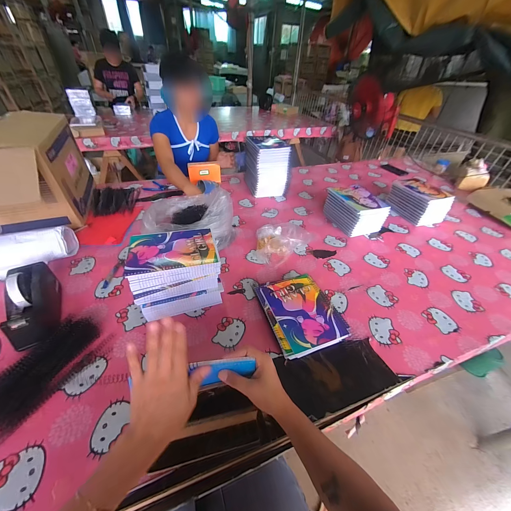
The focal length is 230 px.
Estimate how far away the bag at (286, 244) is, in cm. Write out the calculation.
Edges: (256, 238), (312, 238)
Real size ≈ 19.7 cm
Size in pixels = 312 - 256 = 56 px
Distance from the camera = focal length · real size / size in pixels = 230 · 19.7 / 56 = 80.9 cm
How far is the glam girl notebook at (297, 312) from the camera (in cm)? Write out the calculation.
Edges: (288, 278), (320, 349)
Real size ≈ 19.8 cm
Size in pixels = √((320 - 288)² + (349 - 278)²) = 78 px
Distance from the camera = focal length · real size / size in pixels = 230 · 19.8 / 78 = 58.4 cm
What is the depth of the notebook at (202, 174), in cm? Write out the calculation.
Edges: (188, 173), (221, 172)
Real size ≈ 16.3 cm
Size in pixels = √((221 - 188)² + (173 - 172)²) = 33 px
Distance from the camera = focal length · real size / size in pixels = 230 · 16.3 / 33 = 113.6 cm
